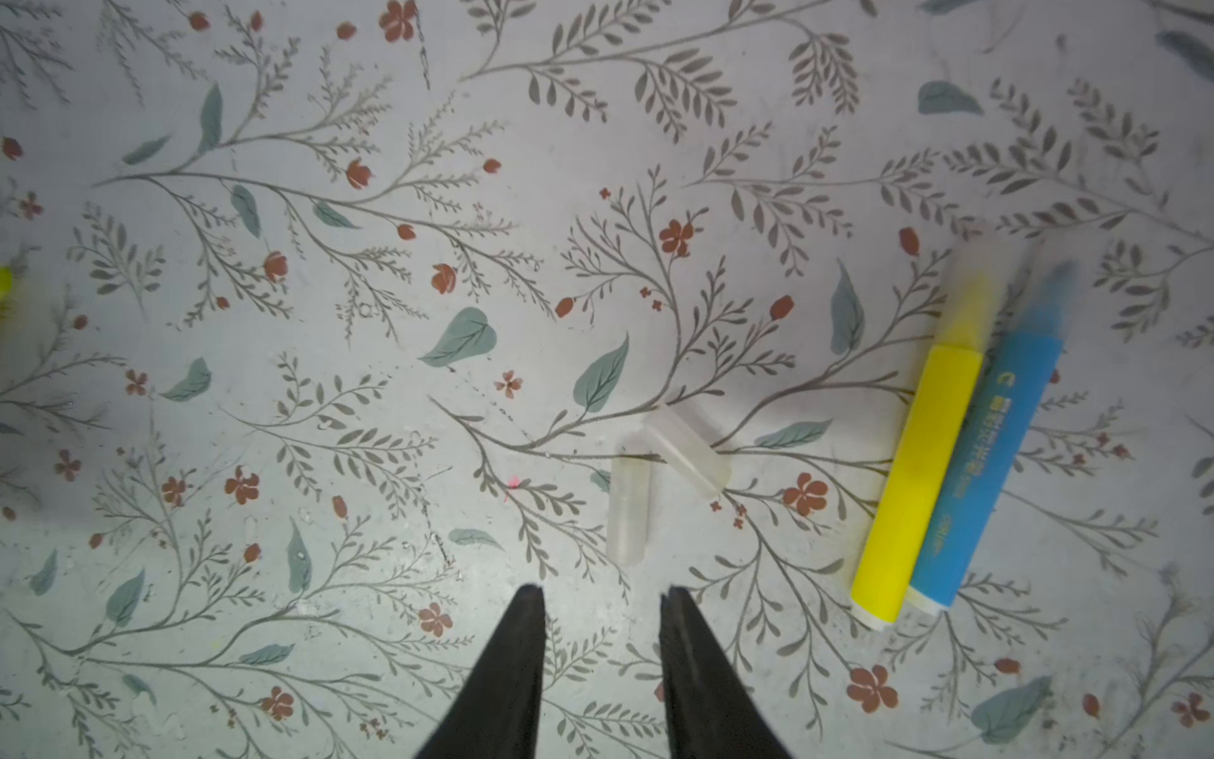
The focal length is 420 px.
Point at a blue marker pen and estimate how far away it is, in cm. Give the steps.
Location: (1001, 412)
Edge pixels: (918, 608), (1069, 251)
Size in the image = √((1069 - 918)² + (608 - 251)²) = 388 px
Real size ≈ 13.2 cm
Depth = focal length · real size / size in the image = 420 · 13.2 / 388 = 14.3 cm
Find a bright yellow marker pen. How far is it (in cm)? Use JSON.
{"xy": [984, 262], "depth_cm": 15.4}
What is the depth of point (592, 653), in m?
0.181
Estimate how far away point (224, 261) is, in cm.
19.1
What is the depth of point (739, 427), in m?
0.169
